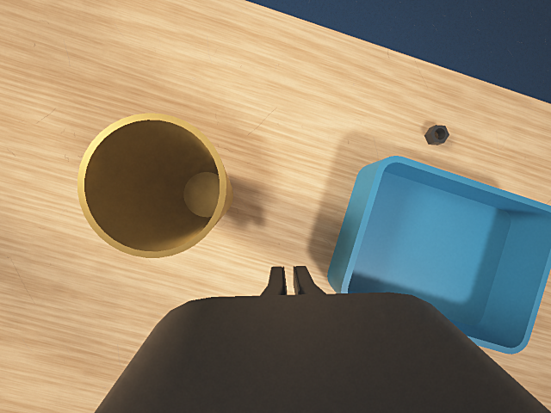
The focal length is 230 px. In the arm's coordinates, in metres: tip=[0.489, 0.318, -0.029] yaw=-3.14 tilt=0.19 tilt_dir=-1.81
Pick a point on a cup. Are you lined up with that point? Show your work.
Cup: at (152, 185)
Where the gripper would land: (282, 258)
Error right in the picture ≈ -0.091 m
Error up in the picture ≈ 0.065 m
Picture right, in the arm's axes = (cos(yaw), sin(yaw)) = (cos(-3.14), sin(-3.14)) = (-1.000, -0.002)
Picture up, in the arm's axes = (-sin(yaw), cos(yaw)) = (0.002, -1.000)
Move = error right × picture right + error up × picture up = -0.091 × (-1.000, -0.002) + 0.065 × (0.002, -1.000) = (0.091, -0.065) m
Goal = tip + move = (0.489, 0.318) + (0.091, -0.065) = (0.580, 0.253) m
Distance to move = √(0.091² + (-0.065)²) = 0.112 m
Lined up (within 0.02 m)? 0.112 ≥ 0.02, so no
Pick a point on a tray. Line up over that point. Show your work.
Tray: at (447, 249)
Where the gripper would land: (282, 258)
Error right in the picture ≈ 0.158 m
Error up in the picture ≈ 0.004 m
Picture right, in the arm's axes = (cos(yaw), sin(yaw)) = (cos(-3.14), sin(-3.14)) = (-1.000, -0.002)
Picture up, in the arm's axes = (-sin(yaw), cos(yaw)) = (0.002, -1.000)
Move = error right × picture right + error up × picture up = 0.158 × (-1.000, -0.002) + 0.004 × (0.002, -1.000) = (-0.158, -0.004) m
Goal = tip + move = (0.489, 0.318) + (-0.158, -0.004) = (0.331, 0.314) m
Distance to move = √((-0.158)² + (-0.004)²) = 0.158 m
Lined up before moving (within 0.02 m)? 0.158 ≥ 0.02, so no
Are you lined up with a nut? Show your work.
Nut: at (441, 133)
Where the gripper would land: (282, 258)
Error right in the picture ≈ 0.152 m
Error up in the picture ≈ 0.114 m
Picture right, in the arm's axes = (cos(yaw), sin(yaw)) = (cos(-3.14), sin(-3.14)) = (-1.000, -0.002)
Picture up, in the arm's axes = (-sin(yaw), cos(yaw)) = (0.002, -1.000)
Move = error right × picture right + error up × picture up = 0.152 × (-1.000, -0.002) + 0.114 × (0.002, -1.000) = (-0.152, -0.114) m
Goal = tip + move = (0.489, 0.318) + (-0.152, -0.114) = (0.337, 0.204) m
Distance to move = √((-0.152)² + (-0.114)²) = 0.190 m
Lined up (within 0.02 m)? 0.190 ≥ 0.02, so no
